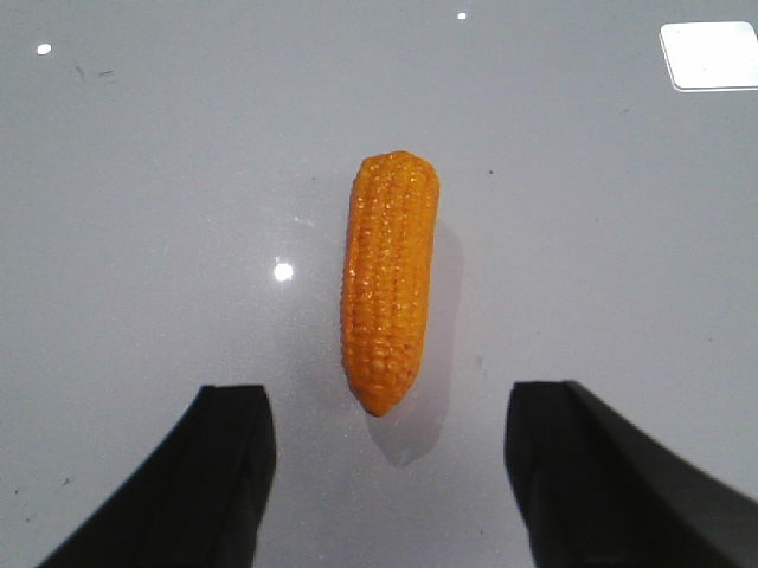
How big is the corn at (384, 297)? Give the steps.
True span: about 13.3 cm
Endpoints: (373, 413), (399, 151)
Apparent span = sqrt((399 - 373)^2 + (413 - 151)^2) = 263 px
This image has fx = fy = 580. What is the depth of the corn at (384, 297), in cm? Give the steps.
Distance from the camera = focal length * true span / apparent span = 580 * 13.3 / 263 = 29.3 cm
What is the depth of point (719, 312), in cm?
29.0
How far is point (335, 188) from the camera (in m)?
0.348
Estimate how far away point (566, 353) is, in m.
0.285
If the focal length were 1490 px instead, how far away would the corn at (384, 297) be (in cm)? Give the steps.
Distance from the camera = focal length * true span / apparent span = 1490 * 13.3 / 263 = 75.3 cm
